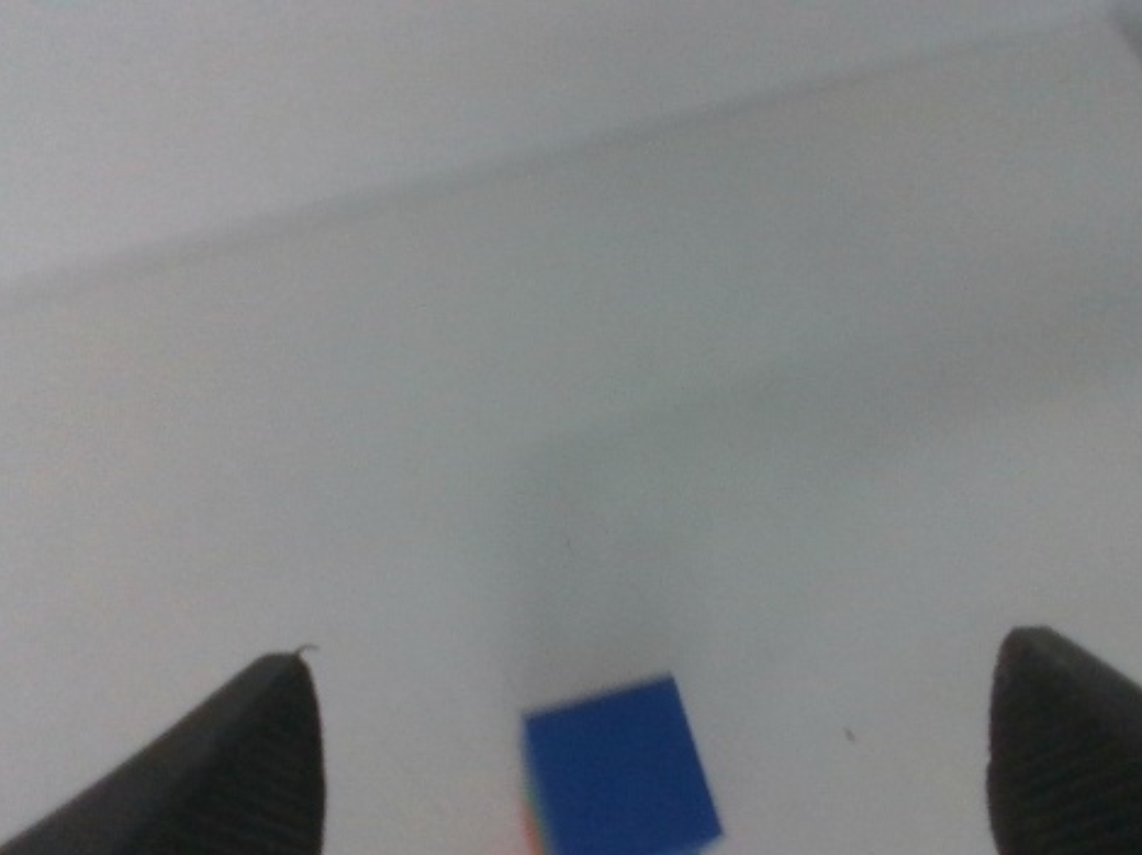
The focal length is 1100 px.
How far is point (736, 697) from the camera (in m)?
0.496
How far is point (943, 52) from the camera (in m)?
0.688
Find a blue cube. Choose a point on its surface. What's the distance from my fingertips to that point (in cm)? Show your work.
Where the fingertips would meet: pixel (656, 726), depth ≈ 11.9 cm
Blue cube: pixel (617, 783), depth ≈ 32.6 cm
Ahead = object depth − fingertip depth = 32.6 − 11.9 = 20.7 cm
Right of the fingertips ≈ -0.5 cm
Down from the fingertips ≈ 7.0 cm
Distance = √(ahead² + right² + down²) = √(20.7² + (-0.5)² + 7.0²) = 21.9 cm
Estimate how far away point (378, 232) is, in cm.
59.1
